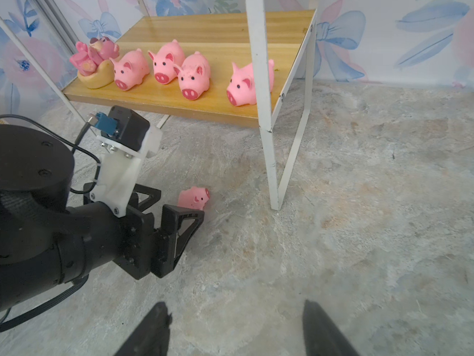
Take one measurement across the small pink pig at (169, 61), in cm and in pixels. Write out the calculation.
Real size ≈ 3.7 cm
Endpoints: (153, 69), (184, 55)
Size in the image = √((184 - 153)² + (69 - 55)²) = 34 px
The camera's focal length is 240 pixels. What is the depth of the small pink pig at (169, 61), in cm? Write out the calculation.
Distance = focal length · real size / size in the image = 240 · 3.7 / 34 = 26.1 cm
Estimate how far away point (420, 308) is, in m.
0.250
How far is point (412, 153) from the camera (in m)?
0.355
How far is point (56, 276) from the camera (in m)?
0.186
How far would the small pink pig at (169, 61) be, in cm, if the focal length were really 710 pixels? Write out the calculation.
Distance = focal length · real size / size in the image = 710 · 3.7 / 34 = 77.3 cm
